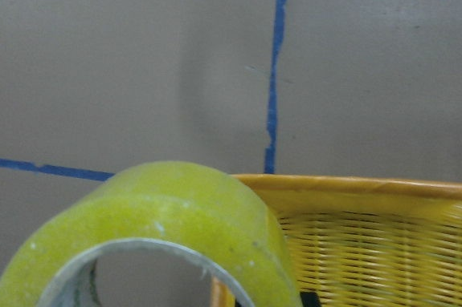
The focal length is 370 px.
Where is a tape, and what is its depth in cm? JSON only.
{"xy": [188, 210], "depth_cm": 11.0}
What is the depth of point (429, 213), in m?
0.28
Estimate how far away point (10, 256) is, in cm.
42.0
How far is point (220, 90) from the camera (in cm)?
35.5
